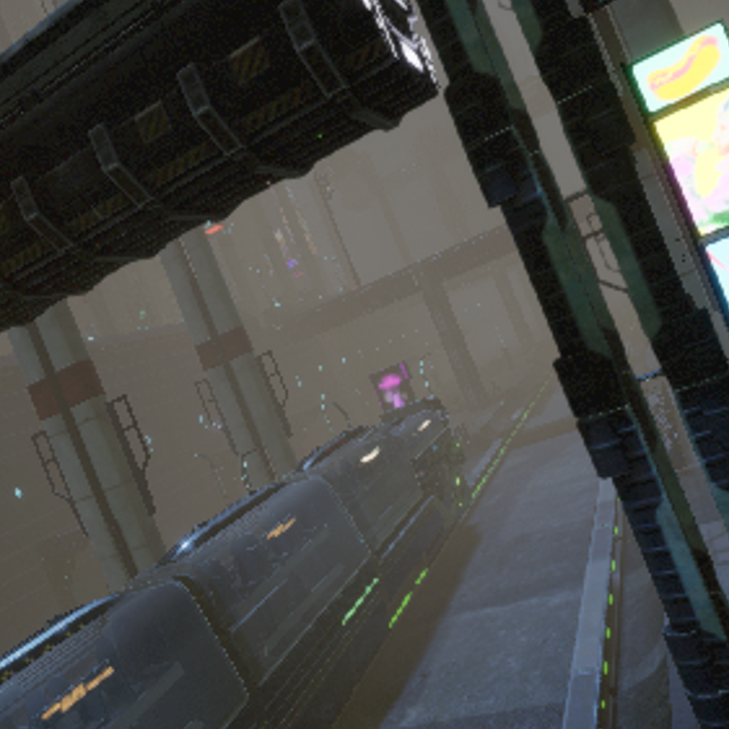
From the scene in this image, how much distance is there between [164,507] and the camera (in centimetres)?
4550

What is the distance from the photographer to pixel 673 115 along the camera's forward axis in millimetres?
8551

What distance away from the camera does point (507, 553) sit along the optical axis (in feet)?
101

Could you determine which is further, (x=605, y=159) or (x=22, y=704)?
(x=22, y=704)

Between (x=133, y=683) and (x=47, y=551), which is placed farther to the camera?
(x=47, y=551)

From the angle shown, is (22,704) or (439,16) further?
(22,704)

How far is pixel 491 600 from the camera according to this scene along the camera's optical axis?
26.5 m

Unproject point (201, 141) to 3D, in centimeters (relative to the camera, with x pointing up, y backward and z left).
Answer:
(266, -991, 202)

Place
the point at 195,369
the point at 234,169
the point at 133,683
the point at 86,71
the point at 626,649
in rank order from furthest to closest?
the point at 195,369, the point at 626,649, the point at 133,683, the point at 234,169, the point at 86,71

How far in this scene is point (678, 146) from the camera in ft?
28.1

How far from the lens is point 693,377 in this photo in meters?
8.66

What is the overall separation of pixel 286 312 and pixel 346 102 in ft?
214

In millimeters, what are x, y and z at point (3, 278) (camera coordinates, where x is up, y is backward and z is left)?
(1191, -10860, 5023)

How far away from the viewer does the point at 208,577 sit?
754 inches

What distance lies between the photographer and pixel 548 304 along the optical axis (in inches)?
354

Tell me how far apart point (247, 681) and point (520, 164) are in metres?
11.6

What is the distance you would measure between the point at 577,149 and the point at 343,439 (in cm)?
2000

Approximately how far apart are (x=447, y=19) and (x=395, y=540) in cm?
1894

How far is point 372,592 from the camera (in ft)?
74.9

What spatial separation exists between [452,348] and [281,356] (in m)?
13.4

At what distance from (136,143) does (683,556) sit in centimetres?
736

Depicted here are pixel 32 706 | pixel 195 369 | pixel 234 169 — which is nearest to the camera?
pixel 234 169

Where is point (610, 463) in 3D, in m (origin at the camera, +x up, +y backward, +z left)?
(-1.02, -8.95, -2.36)
